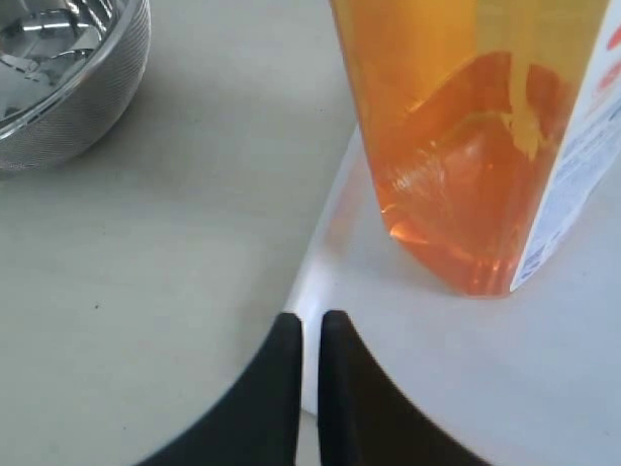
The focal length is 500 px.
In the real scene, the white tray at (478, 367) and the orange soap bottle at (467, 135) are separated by 13.3cm, point to point.
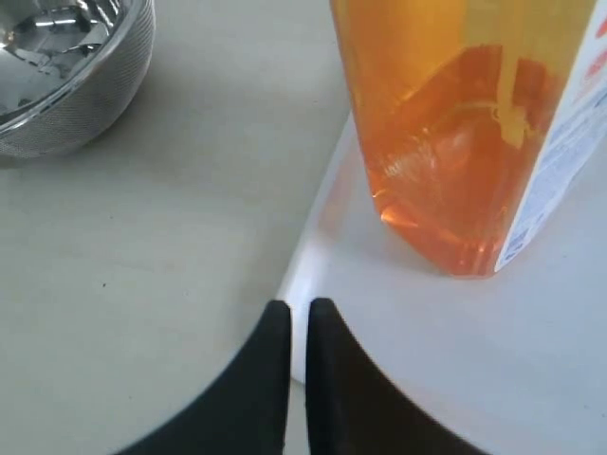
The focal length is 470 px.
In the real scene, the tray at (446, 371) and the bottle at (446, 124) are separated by 13.6cm, point to point.
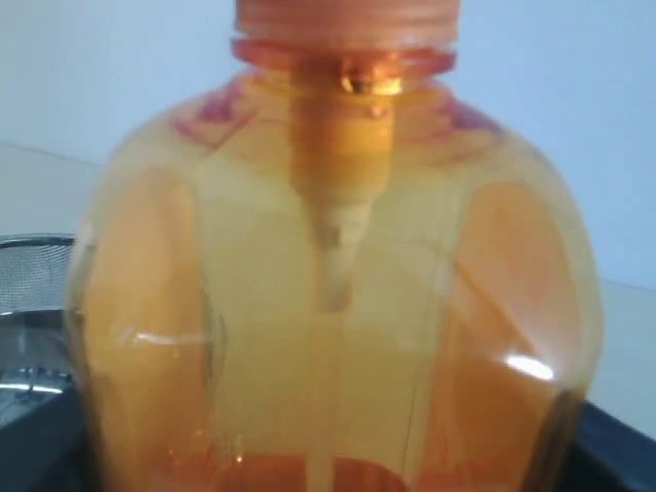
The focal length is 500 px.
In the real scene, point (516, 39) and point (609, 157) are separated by 11.7cm, point to point.
